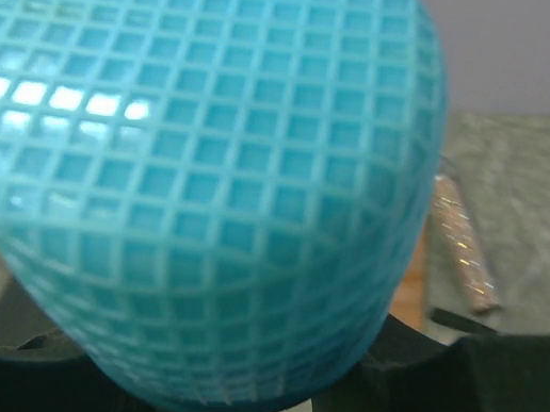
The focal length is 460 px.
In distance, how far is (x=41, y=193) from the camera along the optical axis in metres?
0.044

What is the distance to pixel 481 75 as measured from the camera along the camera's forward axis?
0.692 m

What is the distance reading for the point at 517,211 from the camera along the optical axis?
659 millimetres

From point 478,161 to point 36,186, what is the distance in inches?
29.32

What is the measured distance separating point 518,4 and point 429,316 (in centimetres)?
41.5

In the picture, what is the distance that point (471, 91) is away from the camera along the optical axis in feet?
2.366

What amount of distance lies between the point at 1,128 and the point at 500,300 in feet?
2.035

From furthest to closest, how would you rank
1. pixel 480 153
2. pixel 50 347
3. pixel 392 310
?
pixel 480 153 > pixel 392 310 > pixel 50 347

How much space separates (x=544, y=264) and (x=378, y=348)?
643 millimetres

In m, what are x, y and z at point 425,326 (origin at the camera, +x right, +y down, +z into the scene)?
(0.190, 0.152, 0.587)

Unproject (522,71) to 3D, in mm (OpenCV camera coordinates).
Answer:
(362, -197, 674)

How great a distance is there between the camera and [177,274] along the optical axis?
4.3 centimetres

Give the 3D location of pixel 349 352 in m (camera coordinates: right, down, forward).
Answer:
(0.010, 0.021, 0.066)

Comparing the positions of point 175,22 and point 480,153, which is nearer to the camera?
point 175,22

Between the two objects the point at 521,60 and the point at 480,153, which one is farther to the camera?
the point at 480,153

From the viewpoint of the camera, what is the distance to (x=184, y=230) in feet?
0.141

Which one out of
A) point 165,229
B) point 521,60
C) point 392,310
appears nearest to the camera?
point 165,229

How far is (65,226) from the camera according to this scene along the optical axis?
0.043 metres

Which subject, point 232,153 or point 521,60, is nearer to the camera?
point 232,153

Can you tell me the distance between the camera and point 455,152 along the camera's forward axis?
718 millimetres

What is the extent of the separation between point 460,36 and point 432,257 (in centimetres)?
30.9

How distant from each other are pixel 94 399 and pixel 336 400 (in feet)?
0.126

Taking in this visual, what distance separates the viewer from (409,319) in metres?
0.582
